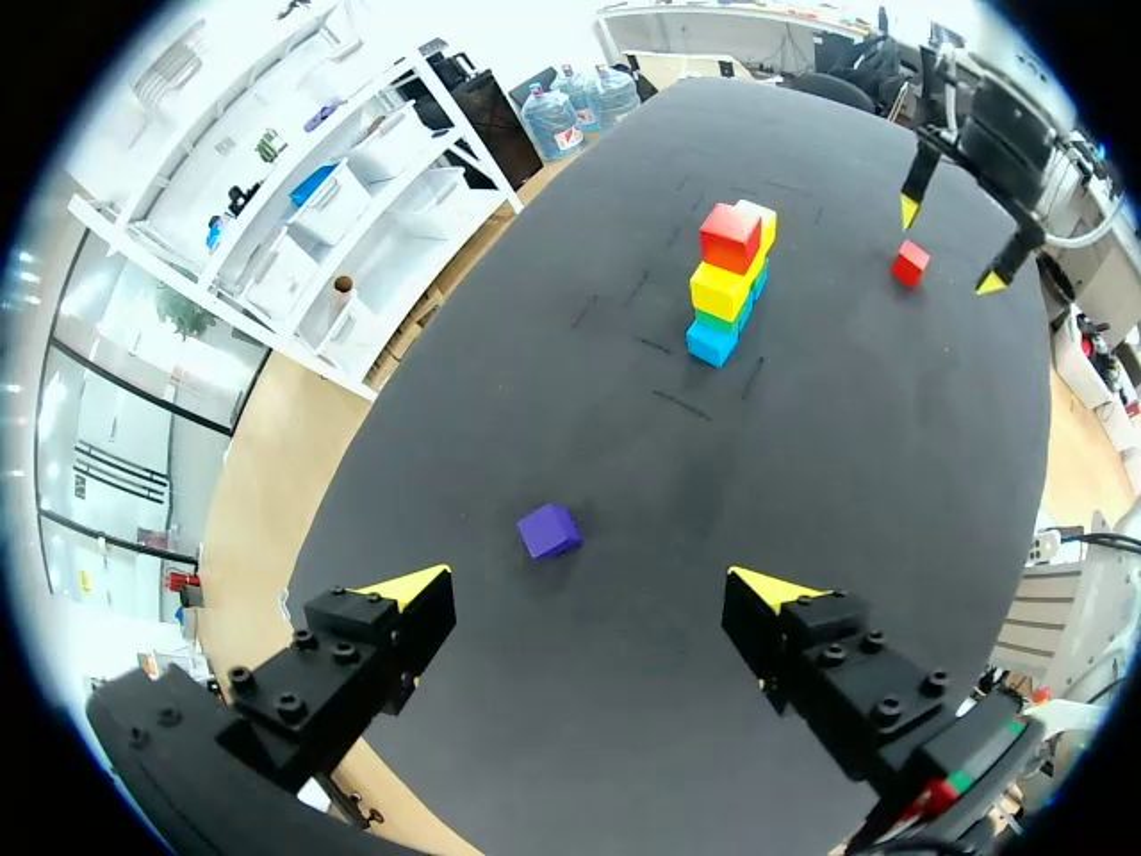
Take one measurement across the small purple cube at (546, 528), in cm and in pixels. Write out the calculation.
Physical size ≈ 3.5 cm
Opposite edges: (537, 509), (559, 553)
Apparent size = √((559 - 537)² + (553 - 509)²) = 49 px
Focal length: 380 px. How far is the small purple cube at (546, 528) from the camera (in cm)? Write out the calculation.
Depth = focal length · physical size / apparent size = 380 · 3.5 / 49 = 27.1 cm
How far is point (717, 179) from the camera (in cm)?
34.8
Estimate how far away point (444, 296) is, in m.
1.535
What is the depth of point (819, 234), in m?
0.288
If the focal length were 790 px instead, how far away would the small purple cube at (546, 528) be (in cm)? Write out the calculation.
Depth = focal length · physical size / apparent size = 790 · 3.5 / 49 = 56.4 cm
